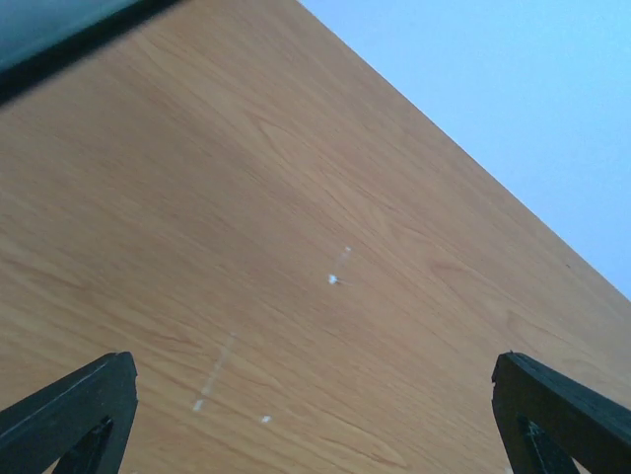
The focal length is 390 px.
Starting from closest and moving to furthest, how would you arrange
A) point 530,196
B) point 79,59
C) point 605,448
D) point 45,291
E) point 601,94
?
point 605,448
point 45,291
point 79,59
point 601,94
point 530,196

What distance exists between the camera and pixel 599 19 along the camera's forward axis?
35.3 cm

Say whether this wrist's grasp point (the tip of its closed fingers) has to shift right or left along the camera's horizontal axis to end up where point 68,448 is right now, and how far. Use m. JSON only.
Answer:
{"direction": "left", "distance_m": 0.046}

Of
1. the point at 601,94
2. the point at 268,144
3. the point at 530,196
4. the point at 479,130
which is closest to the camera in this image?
the point at 268,144

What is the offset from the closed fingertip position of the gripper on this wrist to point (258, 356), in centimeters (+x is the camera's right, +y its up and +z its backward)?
(-3.2, -3.6, -13.4)

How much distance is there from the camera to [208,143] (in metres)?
0.277

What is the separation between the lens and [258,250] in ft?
0.858

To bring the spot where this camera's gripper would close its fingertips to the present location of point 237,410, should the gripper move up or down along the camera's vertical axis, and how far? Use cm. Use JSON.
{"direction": "down", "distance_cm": 5.9}

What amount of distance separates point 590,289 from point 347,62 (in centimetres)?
43.2

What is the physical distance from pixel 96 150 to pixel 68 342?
0.373ft

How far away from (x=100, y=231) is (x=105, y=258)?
1.6 centimetres

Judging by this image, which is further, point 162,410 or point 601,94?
point 601,94

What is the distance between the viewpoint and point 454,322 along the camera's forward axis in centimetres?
33.6

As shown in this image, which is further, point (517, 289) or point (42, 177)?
point (517, 289)

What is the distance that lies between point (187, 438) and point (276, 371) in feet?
0.199

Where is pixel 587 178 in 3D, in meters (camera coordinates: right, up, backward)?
(0.335, 0.074, -0.464)

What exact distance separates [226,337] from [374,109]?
29.7cm

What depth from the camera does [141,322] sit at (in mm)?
203

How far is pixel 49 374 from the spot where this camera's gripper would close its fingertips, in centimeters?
14.6

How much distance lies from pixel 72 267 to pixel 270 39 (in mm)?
282

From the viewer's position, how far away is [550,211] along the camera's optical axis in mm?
514

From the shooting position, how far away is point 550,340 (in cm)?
40.6

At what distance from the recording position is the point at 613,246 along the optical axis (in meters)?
0.519

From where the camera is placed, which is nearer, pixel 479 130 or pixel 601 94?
pixel 601 94

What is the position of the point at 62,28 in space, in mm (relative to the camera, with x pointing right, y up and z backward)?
(-183, 155, -280)

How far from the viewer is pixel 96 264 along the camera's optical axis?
0.204 metres

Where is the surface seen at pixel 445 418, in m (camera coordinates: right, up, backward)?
(0.099, -0.133, -0.285)
